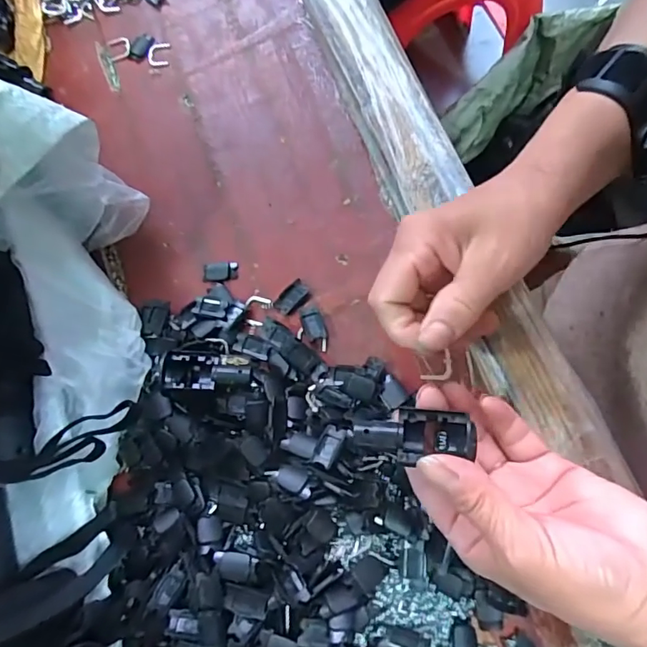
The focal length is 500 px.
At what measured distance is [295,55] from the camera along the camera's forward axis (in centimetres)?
37.0

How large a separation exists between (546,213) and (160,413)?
0.238 m

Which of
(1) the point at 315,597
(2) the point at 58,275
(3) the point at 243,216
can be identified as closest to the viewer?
(1) the point at 315,597

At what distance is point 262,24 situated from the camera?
1.252ft

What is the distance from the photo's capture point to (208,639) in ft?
0.828

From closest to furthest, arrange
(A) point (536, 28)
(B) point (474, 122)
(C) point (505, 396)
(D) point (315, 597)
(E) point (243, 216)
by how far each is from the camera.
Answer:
1. (D) point (315, 597)
2. (C) point (505, 396)
3. (E) point (243, 216)
4. (B) point (474, 122)
5. (A) point (536, 28)

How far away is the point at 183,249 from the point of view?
347 mm

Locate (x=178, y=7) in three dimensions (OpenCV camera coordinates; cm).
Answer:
(-11.6, -25.2, 39.6)

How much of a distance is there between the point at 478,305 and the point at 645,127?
0.460ft

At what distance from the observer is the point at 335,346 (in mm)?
313

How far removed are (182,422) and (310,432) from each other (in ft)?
0.253

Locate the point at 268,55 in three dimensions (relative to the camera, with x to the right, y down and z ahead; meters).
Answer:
(-0.041, -0.201, 0.372)

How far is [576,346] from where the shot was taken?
0.364 meters

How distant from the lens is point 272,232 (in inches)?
13.41

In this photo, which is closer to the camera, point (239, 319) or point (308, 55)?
point (239, 319)

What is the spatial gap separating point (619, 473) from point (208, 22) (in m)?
0.418

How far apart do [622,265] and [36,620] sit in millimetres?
426

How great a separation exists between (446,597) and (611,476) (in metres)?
0.107

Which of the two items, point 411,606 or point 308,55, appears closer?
point 411,606

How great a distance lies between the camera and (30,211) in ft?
0.994

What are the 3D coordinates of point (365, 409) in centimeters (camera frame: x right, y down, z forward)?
(2.5, 5.1, 29.6)

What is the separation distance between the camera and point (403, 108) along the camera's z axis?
328mm

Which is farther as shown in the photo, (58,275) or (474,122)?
(474,122)
